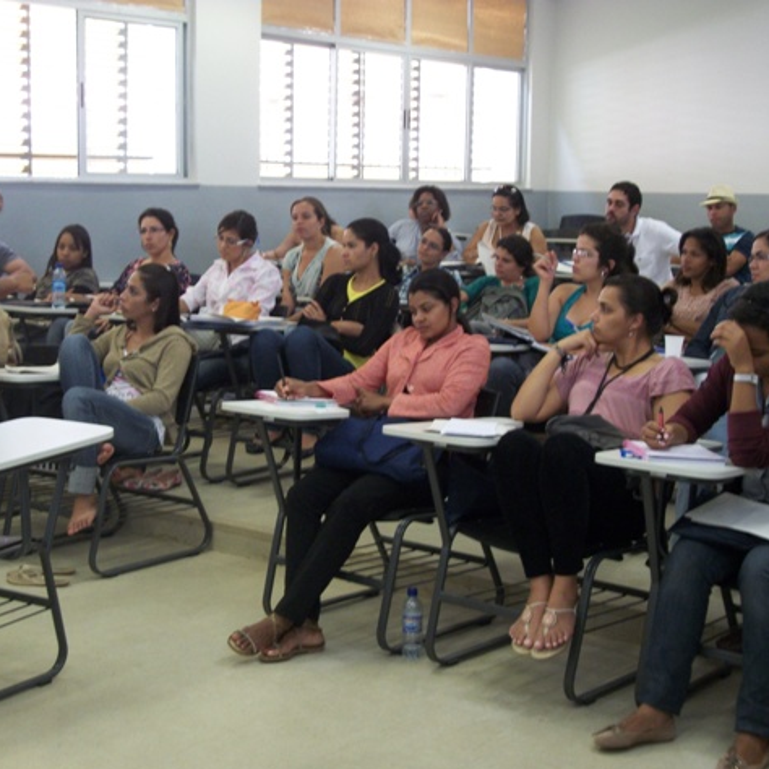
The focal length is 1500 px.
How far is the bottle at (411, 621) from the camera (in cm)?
467.5
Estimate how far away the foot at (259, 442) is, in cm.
656.1
